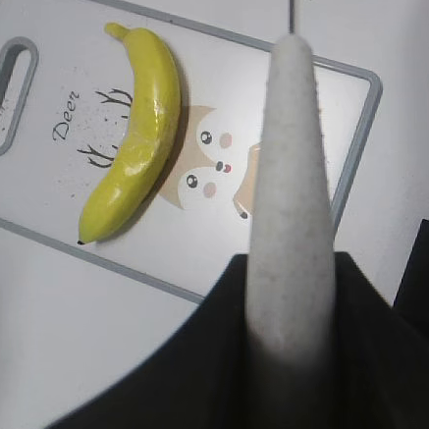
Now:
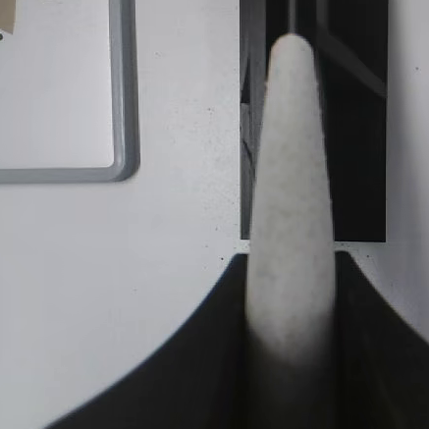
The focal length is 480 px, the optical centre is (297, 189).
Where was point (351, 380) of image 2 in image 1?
on the gripper
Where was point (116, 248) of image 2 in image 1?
hidden
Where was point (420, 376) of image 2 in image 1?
on the gripper
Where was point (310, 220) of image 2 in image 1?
moved
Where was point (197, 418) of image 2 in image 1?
on the gripper
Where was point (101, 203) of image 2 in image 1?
hidden
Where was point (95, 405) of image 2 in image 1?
on the gripper
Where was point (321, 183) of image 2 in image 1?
moved
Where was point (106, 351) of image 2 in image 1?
out of view
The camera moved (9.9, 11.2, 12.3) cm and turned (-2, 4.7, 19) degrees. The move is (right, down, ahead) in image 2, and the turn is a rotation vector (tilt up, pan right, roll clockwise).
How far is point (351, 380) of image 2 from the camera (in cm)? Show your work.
In image 1: it moves with the camera, so can't triangulate
Estimated depth ~ 7.9 cm
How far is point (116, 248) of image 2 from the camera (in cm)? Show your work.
In image 1: hidden, so can't triangulate
Estimated depth ~ 27.7 cm
